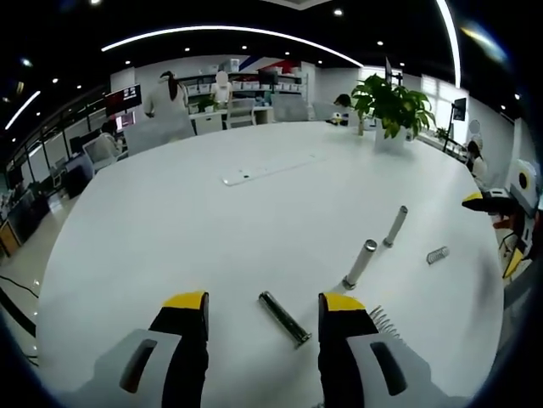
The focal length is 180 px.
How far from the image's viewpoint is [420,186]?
13.56 inches

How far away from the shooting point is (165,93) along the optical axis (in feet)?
4.84

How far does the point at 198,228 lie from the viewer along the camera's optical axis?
0.768 ft

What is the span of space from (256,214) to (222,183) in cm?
12.7

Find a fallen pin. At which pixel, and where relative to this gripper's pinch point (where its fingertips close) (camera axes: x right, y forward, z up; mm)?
(284, 316), offset (10, 10, -24)

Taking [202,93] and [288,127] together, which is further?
[202,93]

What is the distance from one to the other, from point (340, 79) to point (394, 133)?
6.27m

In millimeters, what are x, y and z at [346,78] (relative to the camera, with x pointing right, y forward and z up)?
(2680, 4429, 4521)

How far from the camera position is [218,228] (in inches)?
9.24

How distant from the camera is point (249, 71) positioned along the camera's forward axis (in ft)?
13.92

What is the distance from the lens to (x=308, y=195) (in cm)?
29.9

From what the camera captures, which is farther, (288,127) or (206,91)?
(206,91)

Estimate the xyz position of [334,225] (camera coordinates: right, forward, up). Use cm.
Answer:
(9.2, 23.5, -1.9)

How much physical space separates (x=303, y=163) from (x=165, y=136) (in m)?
0.93

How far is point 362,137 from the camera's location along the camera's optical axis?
30.93 inches

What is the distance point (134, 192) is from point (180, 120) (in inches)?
35.54

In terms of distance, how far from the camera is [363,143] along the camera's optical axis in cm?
66.0

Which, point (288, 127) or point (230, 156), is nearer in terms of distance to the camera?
point (230, 156)
